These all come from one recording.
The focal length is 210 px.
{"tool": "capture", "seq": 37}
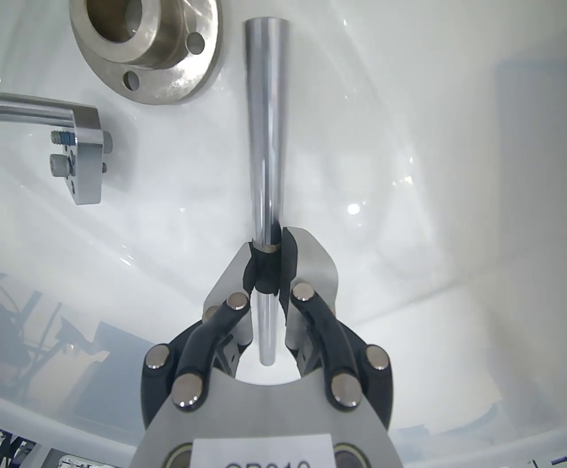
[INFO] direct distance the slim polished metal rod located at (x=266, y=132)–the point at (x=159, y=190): 7.8 centimetres.
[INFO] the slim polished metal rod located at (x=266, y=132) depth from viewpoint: 8.6 centimetres.
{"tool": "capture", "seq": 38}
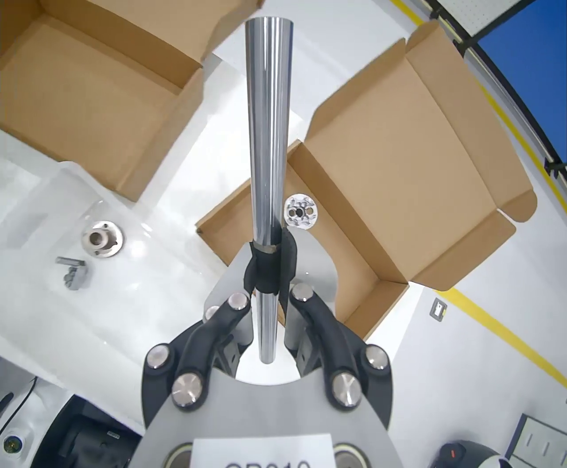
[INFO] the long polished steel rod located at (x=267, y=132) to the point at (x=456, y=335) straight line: 165.1 centimetres.
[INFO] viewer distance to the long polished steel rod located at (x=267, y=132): 8.6 centimetres.
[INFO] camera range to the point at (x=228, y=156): 36.8 centimetres.
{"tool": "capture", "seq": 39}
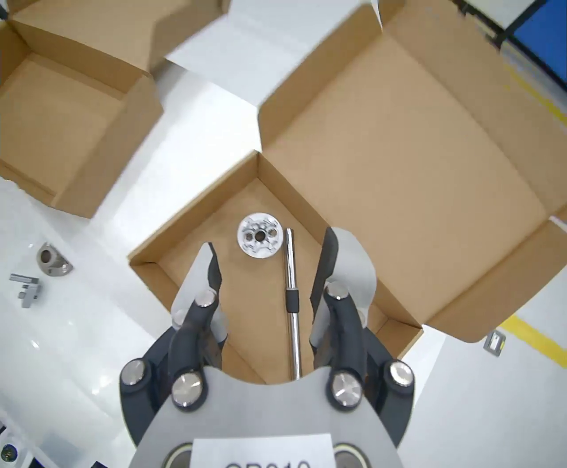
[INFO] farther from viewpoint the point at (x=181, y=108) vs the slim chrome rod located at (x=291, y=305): The point at (x=181, y=108).
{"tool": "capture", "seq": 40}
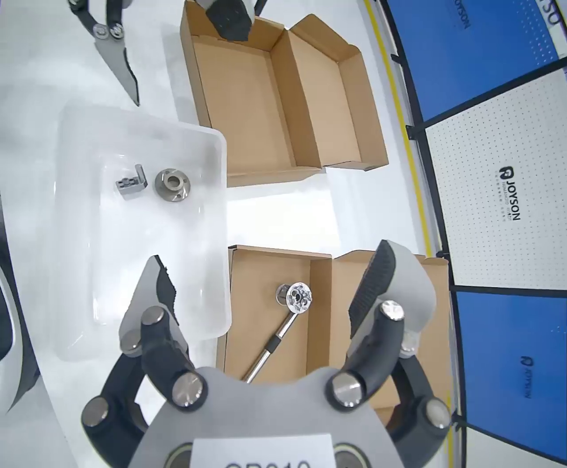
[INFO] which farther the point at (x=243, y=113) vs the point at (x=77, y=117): The point at (x=243, y=113).
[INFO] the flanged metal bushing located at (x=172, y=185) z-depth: 35.3 centimetres.
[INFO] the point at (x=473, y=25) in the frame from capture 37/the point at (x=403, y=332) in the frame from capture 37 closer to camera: The point at (x=473, y=25) in the frame from capture 37.
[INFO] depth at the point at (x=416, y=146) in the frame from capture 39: 24.0 centimetres.
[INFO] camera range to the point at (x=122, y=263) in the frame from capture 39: 30.3 centimetres.
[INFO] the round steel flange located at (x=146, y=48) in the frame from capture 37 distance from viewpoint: 7.8 centimetres.
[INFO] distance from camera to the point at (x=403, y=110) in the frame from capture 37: 9.6 centimetres.
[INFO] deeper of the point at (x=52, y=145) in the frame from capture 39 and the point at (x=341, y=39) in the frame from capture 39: The point at (x=52, y=145) in the frame from capture 39.
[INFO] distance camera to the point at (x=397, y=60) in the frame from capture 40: 178.0 centimetres.
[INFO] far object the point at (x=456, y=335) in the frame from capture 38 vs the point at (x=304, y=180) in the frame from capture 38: The point at (x=456, y=335) in the frame from capture 38.
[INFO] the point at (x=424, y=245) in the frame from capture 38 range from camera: 35.8 centimetres.
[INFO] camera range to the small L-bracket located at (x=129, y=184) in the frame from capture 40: 31.9 centimetres.
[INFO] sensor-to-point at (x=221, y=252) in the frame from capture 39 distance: 31.5 centimetres.
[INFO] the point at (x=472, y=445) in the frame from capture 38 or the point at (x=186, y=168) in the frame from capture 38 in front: The point at (x=186, y=168) in the frame from capture 38.
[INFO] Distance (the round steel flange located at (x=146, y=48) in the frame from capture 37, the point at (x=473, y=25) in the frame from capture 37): 13.4 centimetres.
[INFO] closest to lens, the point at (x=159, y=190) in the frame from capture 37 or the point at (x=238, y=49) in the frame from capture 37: The point at (x=238, y=49) in the frame from capture 37.
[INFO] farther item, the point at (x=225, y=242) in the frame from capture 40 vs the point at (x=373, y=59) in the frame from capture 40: The point at (x=373, y=59) in the frame from capture 40.
